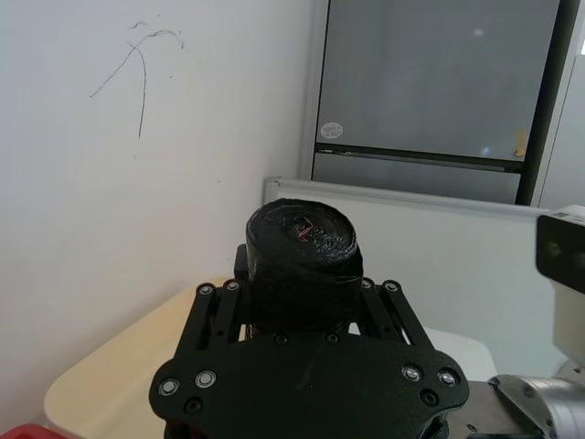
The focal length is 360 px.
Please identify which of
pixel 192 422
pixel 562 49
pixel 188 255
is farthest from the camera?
pixel 562 49

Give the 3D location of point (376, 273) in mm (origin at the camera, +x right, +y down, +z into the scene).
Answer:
(196, 118, 852)

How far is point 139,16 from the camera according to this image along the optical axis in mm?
420

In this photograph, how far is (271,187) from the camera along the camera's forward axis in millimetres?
891

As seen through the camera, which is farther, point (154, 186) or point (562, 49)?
point (562, 49)

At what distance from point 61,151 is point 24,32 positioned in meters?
0.10

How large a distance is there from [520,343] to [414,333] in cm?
82.0

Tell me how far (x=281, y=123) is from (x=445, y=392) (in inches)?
34.41

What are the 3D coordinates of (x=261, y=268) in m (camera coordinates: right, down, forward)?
(-0.012, 0.017, 0.138)

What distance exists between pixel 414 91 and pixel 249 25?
1.941 ft

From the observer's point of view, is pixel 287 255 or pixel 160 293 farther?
pixel 160 293

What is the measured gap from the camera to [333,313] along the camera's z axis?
0.453ft

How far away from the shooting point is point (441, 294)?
31.99 inches

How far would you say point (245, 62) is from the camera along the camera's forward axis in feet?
2.24

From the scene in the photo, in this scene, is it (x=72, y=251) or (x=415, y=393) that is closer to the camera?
(x=415, y=393)

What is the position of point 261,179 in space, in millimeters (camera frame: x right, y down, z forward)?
(-74, -104, 859)

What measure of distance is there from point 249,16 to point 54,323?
59.4 cm

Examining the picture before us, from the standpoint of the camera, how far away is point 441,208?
0.77 m

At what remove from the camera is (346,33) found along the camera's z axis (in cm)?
108.4

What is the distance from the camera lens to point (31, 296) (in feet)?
1.16

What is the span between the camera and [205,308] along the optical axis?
0.462 ft

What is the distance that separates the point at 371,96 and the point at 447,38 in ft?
0.83

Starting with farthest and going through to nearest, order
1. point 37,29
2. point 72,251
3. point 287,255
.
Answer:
1. point 72,251
2. point 37,29
3. point 287,255
